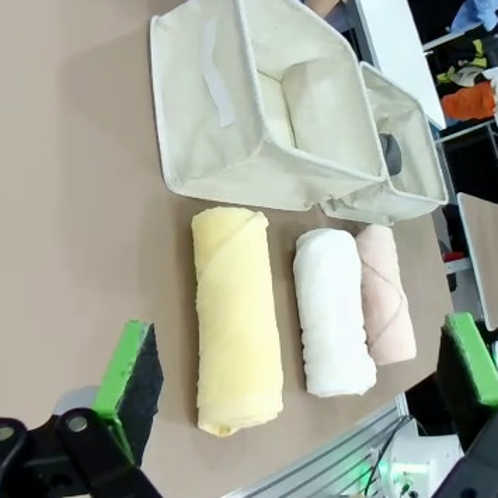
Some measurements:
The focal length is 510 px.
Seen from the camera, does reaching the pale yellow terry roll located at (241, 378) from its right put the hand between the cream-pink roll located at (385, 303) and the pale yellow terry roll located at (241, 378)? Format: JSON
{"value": "yes"}
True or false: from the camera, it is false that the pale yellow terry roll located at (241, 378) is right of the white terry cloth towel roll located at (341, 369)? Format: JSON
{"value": "true"}
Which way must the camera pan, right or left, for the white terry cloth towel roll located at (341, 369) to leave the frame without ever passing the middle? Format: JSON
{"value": "left"}
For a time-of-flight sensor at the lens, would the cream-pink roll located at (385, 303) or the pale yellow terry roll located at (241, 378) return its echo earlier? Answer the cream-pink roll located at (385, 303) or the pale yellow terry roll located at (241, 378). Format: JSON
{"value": "the pale yellow terry roll"}
